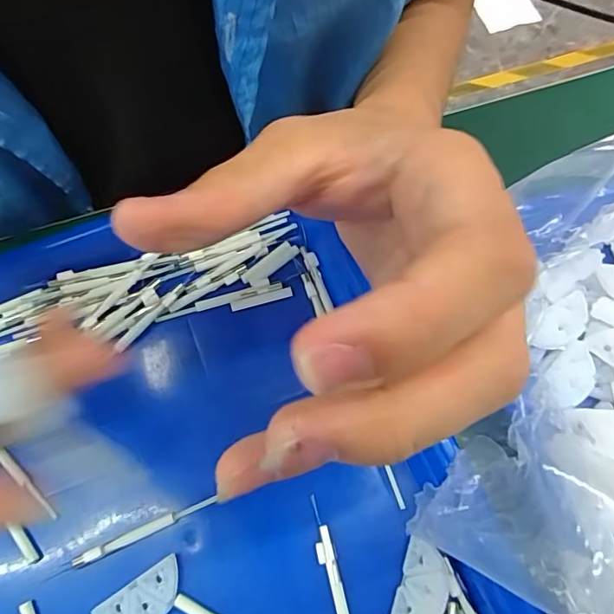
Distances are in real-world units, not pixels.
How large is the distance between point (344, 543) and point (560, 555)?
111mm

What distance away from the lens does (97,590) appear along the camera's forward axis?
226 millimetres

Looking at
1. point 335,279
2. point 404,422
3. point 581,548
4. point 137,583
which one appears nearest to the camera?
point 404,422

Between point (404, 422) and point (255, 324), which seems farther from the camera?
point (255, 324)

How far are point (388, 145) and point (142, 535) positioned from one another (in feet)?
0.66

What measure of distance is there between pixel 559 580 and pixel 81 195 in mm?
286

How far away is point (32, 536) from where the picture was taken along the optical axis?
237mm

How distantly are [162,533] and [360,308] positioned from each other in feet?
0.63

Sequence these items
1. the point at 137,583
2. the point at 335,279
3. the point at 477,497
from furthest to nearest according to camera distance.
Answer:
the point at 335,279, the point at 137,583, the point at 477,497

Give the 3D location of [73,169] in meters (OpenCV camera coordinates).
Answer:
(-0.129, -0.076, 0.275)

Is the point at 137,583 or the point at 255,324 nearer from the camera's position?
the point at 137,583

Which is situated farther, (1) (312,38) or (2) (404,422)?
(1) (312,38)

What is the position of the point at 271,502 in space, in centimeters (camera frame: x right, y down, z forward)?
(-1.7, 9.1, 24.3)

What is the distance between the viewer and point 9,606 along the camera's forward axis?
227 mm

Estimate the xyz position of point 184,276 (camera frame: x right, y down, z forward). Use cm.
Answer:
(-6.7, -1.7, 27.5)

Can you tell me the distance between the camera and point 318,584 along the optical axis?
0.753ft

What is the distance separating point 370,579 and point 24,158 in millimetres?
254

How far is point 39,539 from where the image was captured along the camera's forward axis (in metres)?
0.24

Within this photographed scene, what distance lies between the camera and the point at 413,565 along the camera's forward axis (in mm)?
228

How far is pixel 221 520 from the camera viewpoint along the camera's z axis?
0.785 ft

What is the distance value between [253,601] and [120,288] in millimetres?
163

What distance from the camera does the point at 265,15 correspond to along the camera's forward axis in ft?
0.62

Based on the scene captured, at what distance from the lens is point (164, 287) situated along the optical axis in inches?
10.77
